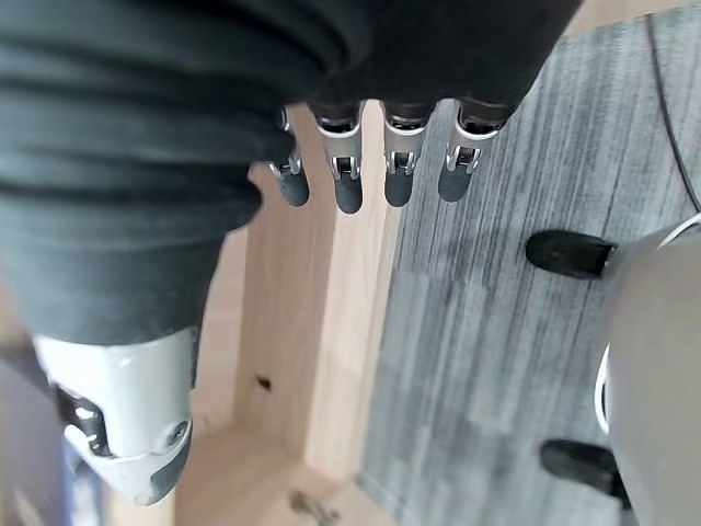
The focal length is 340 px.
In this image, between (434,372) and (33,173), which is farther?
(434,372)

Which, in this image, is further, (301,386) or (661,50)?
(301,386)

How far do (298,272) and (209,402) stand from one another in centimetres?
34.4

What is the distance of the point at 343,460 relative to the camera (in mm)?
679

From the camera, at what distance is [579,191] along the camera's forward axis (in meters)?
0.505

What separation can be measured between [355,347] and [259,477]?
0.297 meters

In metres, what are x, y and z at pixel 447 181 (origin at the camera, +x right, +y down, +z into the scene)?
(0.054, -0.046, 0.162)

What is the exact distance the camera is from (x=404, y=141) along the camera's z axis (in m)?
0.144

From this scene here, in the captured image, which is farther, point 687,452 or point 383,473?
point 383,473

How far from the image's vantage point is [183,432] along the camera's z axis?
90mm

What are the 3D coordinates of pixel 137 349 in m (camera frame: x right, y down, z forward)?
(-0.037, 0.013, 0.066)

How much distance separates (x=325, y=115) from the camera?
0.399 ft

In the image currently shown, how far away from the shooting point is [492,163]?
56.0cm

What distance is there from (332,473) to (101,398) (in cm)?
72.1

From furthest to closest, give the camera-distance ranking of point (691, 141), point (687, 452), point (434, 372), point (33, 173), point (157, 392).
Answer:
point (434, 372) > point (691, 141) > point (687, 452) > point (157, 392) > point (33, 173)

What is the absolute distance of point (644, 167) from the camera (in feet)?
1.530

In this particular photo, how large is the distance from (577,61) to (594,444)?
564mm

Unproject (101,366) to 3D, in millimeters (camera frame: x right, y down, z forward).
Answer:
(-43, 16, 65)

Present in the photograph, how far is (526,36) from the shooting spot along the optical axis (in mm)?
64

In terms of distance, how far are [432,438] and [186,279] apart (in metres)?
0.680

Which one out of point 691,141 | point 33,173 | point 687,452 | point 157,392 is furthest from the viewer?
point 691,141

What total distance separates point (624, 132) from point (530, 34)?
57.4 cm

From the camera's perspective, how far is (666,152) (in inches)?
17.86
